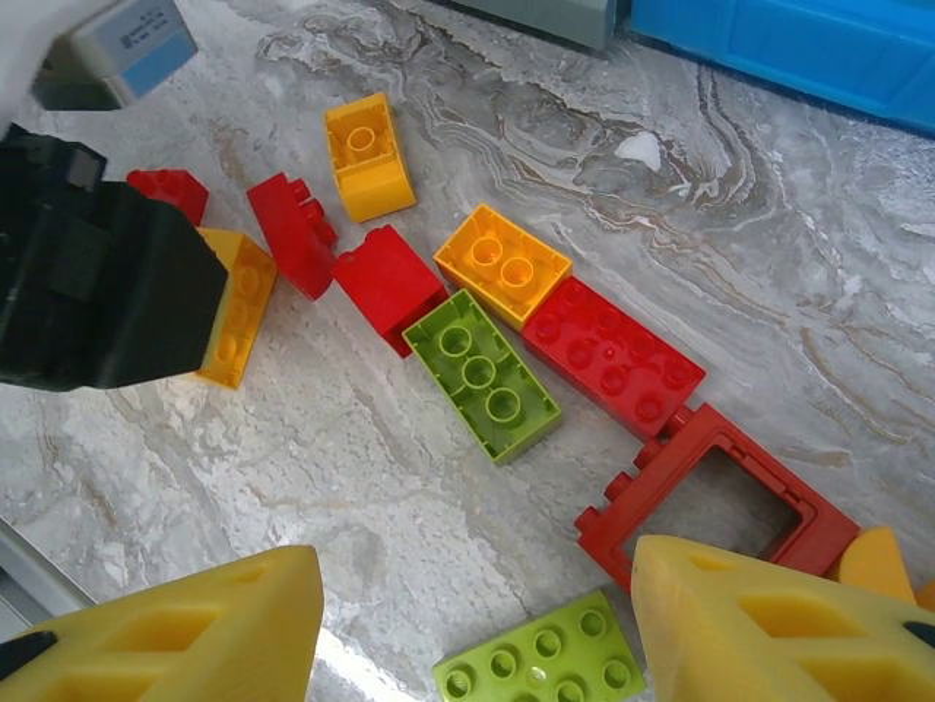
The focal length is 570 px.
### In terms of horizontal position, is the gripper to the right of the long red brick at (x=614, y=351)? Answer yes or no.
no

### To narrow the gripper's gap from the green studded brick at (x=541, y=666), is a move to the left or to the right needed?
right

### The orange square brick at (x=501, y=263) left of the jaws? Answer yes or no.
no

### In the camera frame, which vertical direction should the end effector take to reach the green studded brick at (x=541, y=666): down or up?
down

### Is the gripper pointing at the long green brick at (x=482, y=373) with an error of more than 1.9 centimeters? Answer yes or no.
yes

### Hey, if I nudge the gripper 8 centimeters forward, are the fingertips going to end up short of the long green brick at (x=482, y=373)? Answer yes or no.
yes

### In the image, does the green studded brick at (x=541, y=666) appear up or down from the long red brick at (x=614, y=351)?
down

